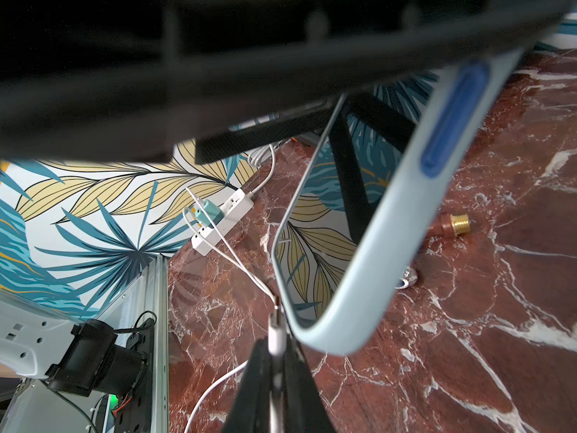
Prompt: Would you say the spot at pixel 417,306 sits under 50 centimeters away from the camera?
Response: Yes.

Prompt: Camera-to-spot at pixel 499,247 range? Give it in cm. Number only.
Response: 24

Prompt: If I drew a straight line from the spot at pixel 417,306 to the spot at pixel 499,247, how long would it be? Give it in cm. Number only.
Response: 9

